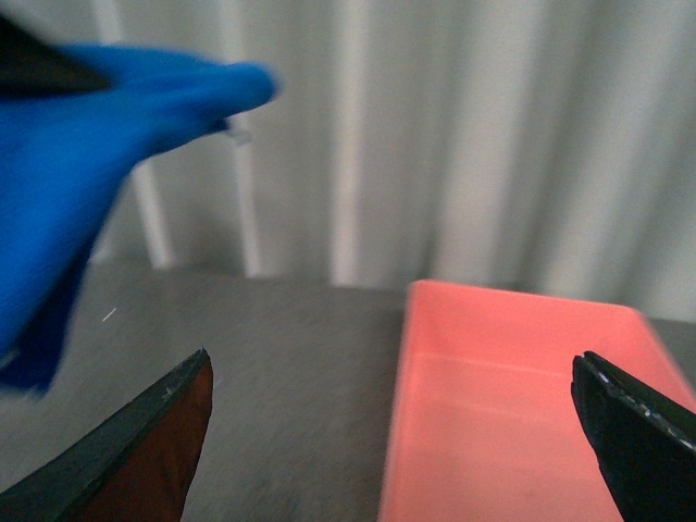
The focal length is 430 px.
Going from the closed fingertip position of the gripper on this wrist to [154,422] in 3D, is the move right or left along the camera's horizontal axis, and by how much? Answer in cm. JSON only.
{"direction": "left", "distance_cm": 4.2}

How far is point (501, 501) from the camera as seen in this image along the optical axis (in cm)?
37.8

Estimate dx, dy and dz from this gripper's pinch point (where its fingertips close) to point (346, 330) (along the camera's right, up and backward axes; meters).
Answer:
(-0.010, -0.063, -0.483)

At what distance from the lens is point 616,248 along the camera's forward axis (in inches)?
23.54

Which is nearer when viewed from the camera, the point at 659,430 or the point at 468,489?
the point at 659,430

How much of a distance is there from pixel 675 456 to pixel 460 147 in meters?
0.529

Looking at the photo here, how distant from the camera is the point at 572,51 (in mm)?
494

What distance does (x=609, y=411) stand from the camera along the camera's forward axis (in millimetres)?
86

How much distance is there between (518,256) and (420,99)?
0.915 ft

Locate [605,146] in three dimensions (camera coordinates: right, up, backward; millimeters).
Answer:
(312, 146, -521)

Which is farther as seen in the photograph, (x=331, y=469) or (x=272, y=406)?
(x=272, y=406)

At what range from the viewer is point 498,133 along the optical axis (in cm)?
53.7

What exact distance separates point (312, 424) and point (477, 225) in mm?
352

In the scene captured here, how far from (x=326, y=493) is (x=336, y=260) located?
354mm

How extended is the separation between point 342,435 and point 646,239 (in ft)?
1.643

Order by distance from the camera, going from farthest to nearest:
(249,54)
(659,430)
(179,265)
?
(179,265), (249,54), (659,430)

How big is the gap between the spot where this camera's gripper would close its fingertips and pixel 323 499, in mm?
334

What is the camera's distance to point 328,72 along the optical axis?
0.539 meters

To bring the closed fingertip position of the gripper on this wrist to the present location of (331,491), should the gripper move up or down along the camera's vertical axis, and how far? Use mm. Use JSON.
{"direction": "down", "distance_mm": 178}

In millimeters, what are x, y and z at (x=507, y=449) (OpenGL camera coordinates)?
(156, -181, -423)

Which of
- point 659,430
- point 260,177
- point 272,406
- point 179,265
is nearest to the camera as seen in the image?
point 659,430

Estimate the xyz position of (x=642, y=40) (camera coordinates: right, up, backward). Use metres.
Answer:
(0.315, 0.242, -0.459)

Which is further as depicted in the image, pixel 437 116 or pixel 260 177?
pixel 260 177

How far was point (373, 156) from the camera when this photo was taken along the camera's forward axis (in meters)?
0.578

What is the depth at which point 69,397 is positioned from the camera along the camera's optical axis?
0.475 metres

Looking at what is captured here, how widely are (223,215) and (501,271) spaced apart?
0.441 m

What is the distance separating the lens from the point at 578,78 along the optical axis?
20.06 inches
